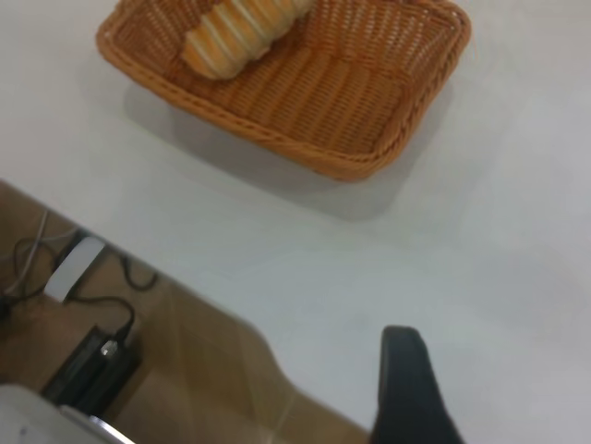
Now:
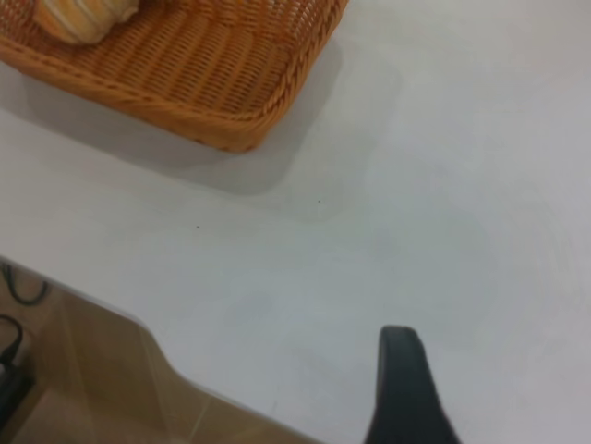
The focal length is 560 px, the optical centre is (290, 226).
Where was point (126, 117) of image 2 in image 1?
[253, 146]
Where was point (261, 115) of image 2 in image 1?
[377, 156]
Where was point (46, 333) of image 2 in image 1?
[154, 318]
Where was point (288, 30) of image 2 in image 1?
[403, 67]
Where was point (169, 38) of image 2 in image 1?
[294, 74]
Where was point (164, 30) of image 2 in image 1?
[290, 66]
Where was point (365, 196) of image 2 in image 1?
[468, 230]
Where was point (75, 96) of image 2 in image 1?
[211, 125]
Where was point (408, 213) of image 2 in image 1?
[510, 249]
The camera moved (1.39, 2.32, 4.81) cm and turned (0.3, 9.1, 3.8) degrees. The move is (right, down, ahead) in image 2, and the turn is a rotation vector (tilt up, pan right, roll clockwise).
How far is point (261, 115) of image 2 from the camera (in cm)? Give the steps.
Same point in image 1: (377, 156)
Lens distortion: small
With the camera's turn undone = (377, 156) rotated by (-0.3, -9.1, -3.8) degrees = (283, 157)
Shift in y = 157 - 115 = 42 px
Pixels from centre = 157 - 226 = -69 px
Depth = (focal length · move down - pixels from centre · move ahead) / shift = (560 · 2.32 - (-69) · 4.81) / 42 = (1299.2 - (-331.89)) / 42 = 1631.09 / 42 = 38.8 cm
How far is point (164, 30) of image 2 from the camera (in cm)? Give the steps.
Same point in image 1: (290, 66)
Lens distortion: small
With the camera's turn undone = (290, 66) rotated by (-0.3, -9.1, -3.8) degrees = (190, 70)
Shift in y = 70 - 30 = 40 px
Pixels from centre = 70 - 226 = -156 px
Depth = (focal length · move down - pixels from centre · move ahead) / shift = (560 · 2.32 - (-156) · 4.81) / 40 = (1299.2 - (-750.36)) / 40 = 2049.56 / 40 = 51.2 cm
